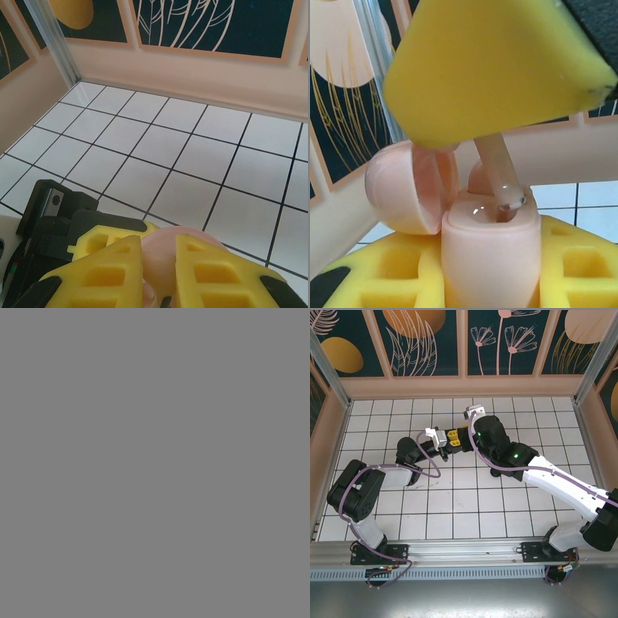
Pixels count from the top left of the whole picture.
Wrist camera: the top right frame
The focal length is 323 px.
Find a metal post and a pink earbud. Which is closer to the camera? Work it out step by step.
Metal post: at (364, 15), depth ≈ 73.8 cm
Pink earbud: at (501, 178), depth ≈ 6.9 cm
Comparison: 6.9 < 73.8
Closer: pink earbud
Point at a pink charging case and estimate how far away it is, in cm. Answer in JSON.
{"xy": [491, 252], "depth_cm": 5.8}
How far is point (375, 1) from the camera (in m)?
0.742
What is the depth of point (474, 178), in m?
0.082
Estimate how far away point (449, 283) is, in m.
0.061
